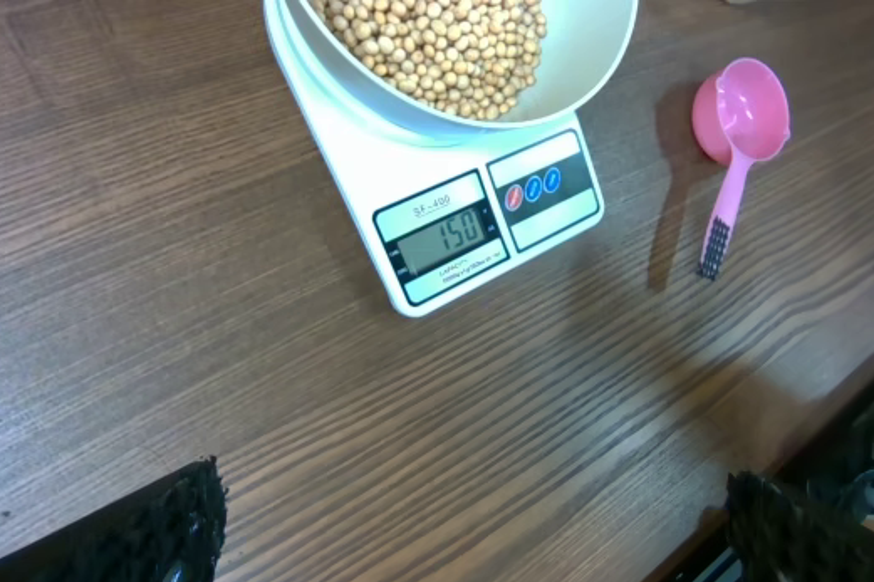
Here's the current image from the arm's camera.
<question>Measure the sideways offset of the display from the jaws.
A) 21 millimeters to the left
B) 21 millimeters to the right</question>
<answer>A</answer>
<question>Please say if the pink scoop is on the left or right of the tool.
A) left
B) right</question>
<answer>B</answer>
<question>If the jaws kept going straight ahead, would they pass within 8 millimeters of the scale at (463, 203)?
A) Yes
B) No</question>
<answer>B</answer>
<question>Compute the up-down displacement of the pink scoop from the gripper's pointing axis in the gripper's own frame.
A) 26 millimeters down
B) 26 millimeters up</question>
<answer>B</answer>
